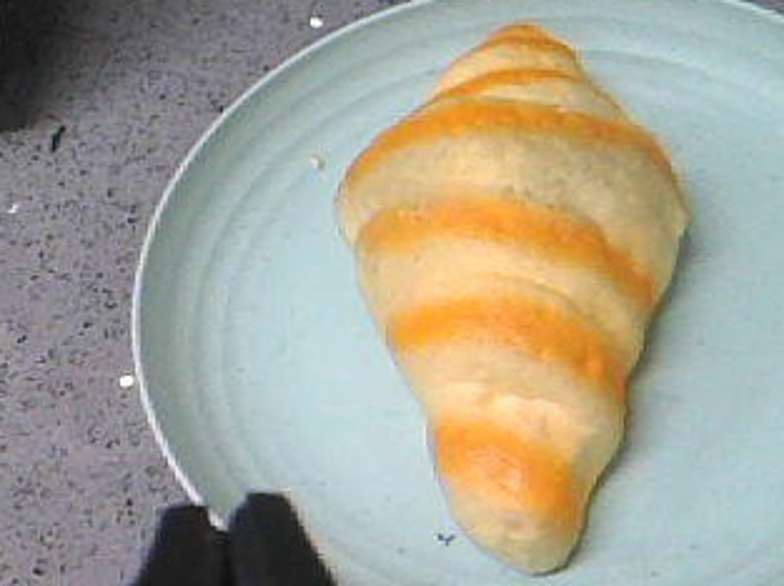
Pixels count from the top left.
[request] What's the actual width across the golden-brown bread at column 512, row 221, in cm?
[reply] The physical width of the golden-brown bread at column 512, row 221 comes out to 7.4 cm.
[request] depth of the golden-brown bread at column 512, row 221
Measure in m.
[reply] The golden-brown bread at column 512, row 221 appears at a camera distance of 0.283 m.
